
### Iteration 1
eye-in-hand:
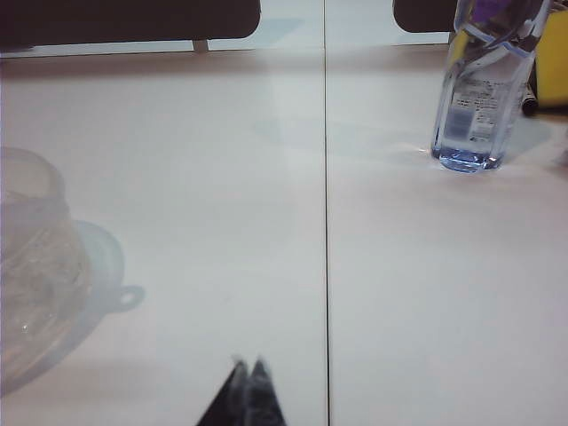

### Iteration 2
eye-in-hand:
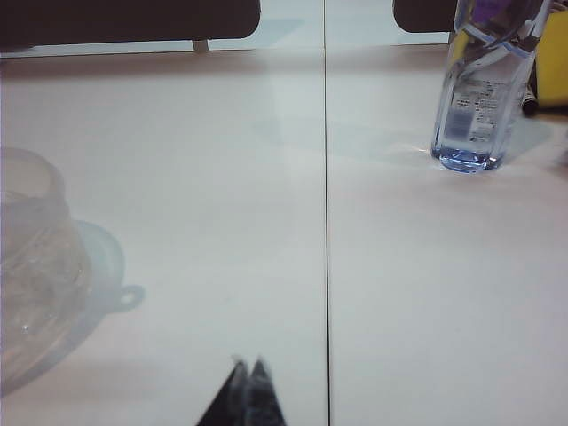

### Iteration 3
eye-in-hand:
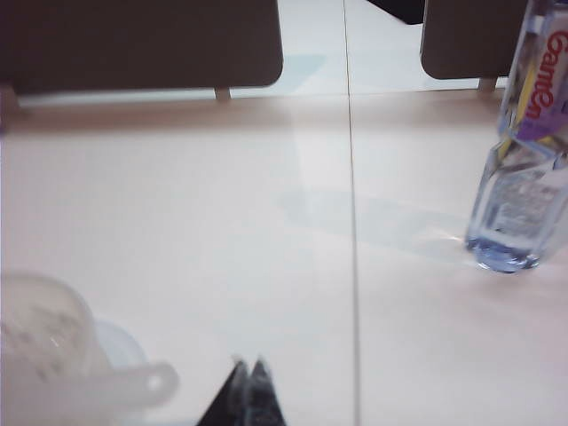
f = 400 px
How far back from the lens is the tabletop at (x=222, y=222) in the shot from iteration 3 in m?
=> 0.412
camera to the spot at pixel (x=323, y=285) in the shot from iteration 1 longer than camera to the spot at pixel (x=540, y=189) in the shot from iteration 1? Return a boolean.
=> false
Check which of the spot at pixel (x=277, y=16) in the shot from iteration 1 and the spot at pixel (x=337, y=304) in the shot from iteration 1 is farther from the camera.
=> spot at pixel (x=277, y=16) in the shot from iteration 1
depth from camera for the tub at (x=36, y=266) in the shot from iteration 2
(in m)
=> 0.224
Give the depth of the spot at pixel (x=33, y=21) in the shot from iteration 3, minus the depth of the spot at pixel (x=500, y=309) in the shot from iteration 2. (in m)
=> 0.339
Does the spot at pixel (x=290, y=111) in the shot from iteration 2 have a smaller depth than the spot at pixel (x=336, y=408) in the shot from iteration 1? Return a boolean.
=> false
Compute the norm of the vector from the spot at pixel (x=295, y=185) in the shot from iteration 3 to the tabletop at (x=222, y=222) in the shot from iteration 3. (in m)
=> 0.095
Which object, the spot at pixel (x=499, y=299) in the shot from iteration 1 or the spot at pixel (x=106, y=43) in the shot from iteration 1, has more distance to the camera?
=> spot at pixel (x=106, y=43) in the shot from iteration 1
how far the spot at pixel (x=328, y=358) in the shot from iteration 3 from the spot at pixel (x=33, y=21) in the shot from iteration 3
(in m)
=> 0.620
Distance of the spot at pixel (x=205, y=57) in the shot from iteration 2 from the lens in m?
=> 0.636
